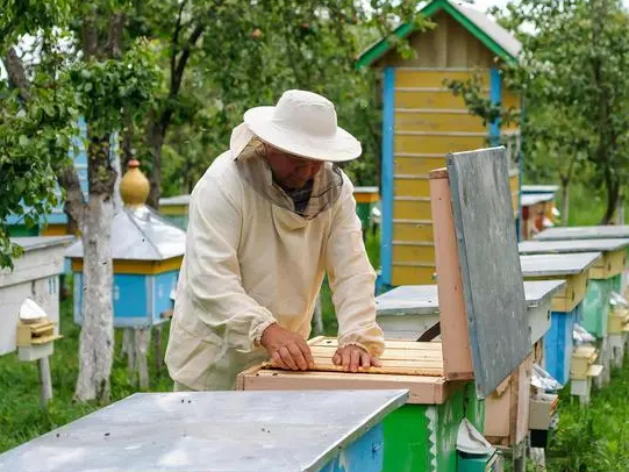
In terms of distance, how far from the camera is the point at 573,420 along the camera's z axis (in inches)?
262

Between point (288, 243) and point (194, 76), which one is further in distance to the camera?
point (194, 76)

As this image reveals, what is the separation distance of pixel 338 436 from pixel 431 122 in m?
8.27

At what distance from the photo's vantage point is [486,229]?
378 centimetres

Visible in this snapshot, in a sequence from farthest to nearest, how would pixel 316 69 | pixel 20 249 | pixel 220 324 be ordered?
pixel 316 69
pixel 20 249
pixel 220 324

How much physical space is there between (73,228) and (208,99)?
6.10 feet

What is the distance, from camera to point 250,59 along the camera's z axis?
29.8 feet

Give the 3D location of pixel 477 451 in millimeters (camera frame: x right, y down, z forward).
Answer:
(458, 607, 3740)

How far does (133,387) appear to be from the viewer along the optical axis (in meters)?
7.84

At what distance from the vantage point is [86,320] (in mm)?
7477

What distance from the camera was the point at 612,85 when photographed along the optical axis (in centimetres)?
992

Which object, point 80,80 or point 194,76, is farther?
point 194,76

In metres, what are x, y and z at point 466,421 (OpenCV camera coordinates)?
(0.44, 0.53, 3.82)

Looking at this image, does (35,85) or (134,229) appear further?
(134,229)

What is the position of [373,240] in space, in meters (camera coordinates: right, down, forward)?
(0.75, 0.05, 16.83)

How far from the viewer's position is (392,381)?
3.40 meters

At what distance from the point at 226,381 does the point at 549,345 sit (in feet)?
9.11

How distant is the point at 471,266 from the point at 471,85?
6877 mm

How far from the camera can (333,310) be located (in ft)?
38.4

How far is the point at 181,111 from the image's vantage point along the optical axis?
31.0ft

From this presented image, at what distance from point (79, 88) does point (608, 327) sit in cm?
361

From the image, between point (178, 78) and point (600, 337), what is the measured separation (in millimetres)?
3575

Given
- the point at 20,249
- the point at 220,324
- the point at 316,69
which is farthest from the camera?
the point at 316,69
